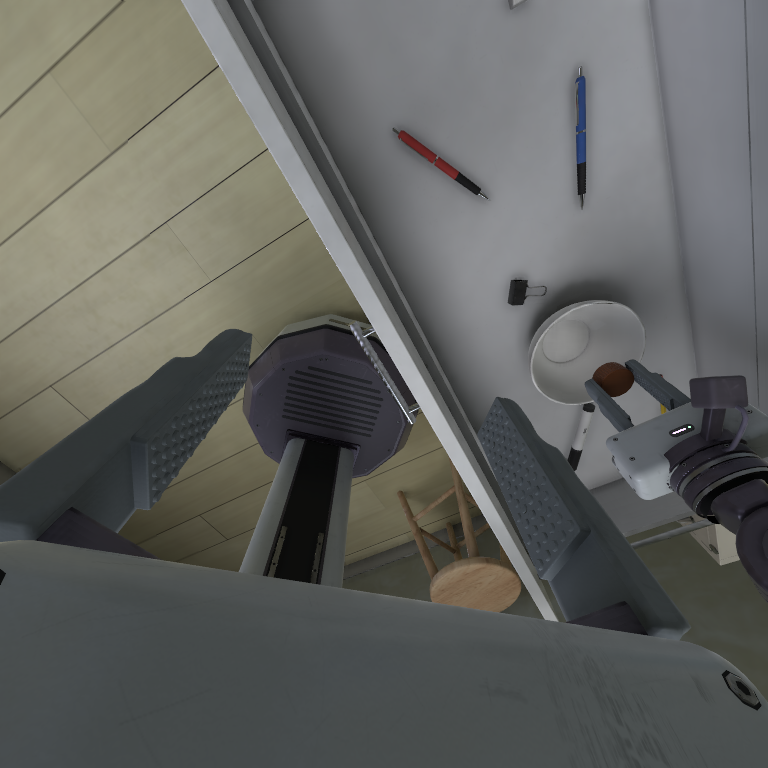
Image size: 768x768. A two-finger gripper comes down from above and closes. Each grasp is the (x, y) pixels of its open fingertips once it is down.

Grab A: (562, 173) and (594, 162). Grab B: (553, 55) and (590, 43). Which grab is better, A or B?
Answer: A

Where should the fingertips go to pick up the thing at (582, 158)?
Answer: [[565, 148], [591, 140]]

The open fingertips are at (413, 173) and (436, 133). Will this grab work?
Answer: Yes

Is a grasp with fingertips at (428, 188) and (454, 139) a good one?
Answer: Yes

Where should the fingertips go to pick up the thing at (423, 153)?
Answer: [[435, 180], [451, 151]]

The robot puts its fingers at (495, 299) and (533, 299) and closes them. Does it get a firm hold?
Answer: Yes

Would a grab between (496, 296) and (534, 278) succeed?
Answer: Yes

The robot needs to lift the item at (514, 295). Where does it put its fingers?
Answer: [[502, 291], [529, 290]]

